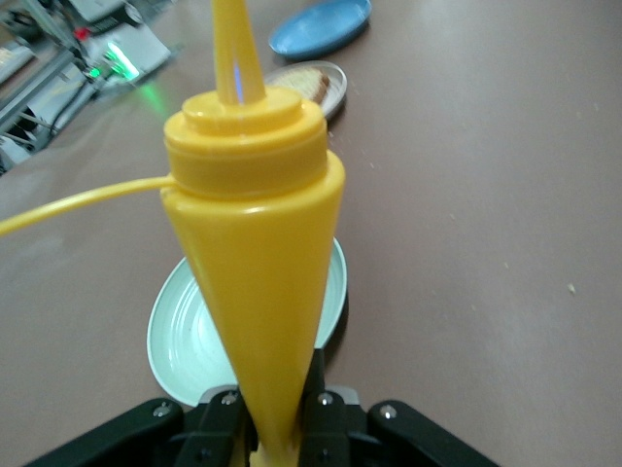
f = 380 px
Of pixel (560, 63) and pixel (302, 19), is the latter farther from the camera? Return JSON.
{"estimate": true}
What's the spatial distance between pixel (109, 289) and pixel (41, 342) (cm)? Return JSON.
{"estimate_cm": 9.4}
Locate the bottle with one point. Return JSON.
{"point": [255, 264]}
